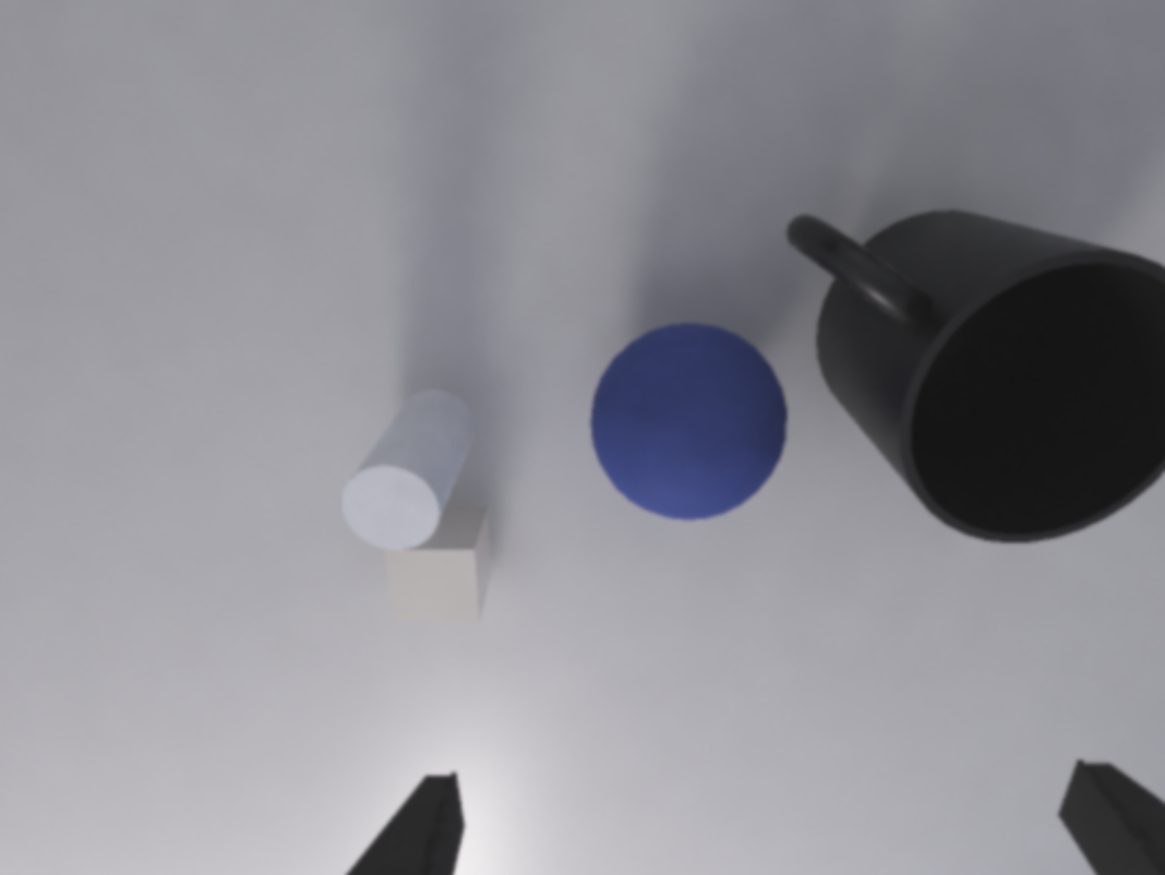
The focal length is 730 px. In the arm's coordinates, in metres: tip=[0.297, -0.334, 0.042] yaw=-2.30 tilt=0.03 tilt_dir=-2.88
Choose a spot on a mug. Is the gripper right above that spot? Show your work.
Mug: pixel (1017, 376)
Spot straight below the gripper: (692, 486)
Gap right in the image ≈ 0.128 m
Gap up in the image ≈ 0.013 m
Image right, in the arm's axes = (cos(yaw), sin(yaw)) = (cos(-2.30), sin(-2.30)) = (-0.666, -0.746)
Image up, in the arm's axes = (-sin(yaw), cos(yaw)) = (0.746, -0.666)
Move = gap right · image right + gap up · image up = 0.128 · (-0.666, -0.746) + 0.013 · (0.746, -0.666) = (-0.076, -0.104) m
New position = tip + move = (0.297, -0.334) + (-0.076, -0.104) = (0.221, -0.438) m
Length of the move = √((-0.076)² + (-0.104)²) = 0.129 m
Lined up (within 0.02 m)? 0.129 ≥ 0.02, so no
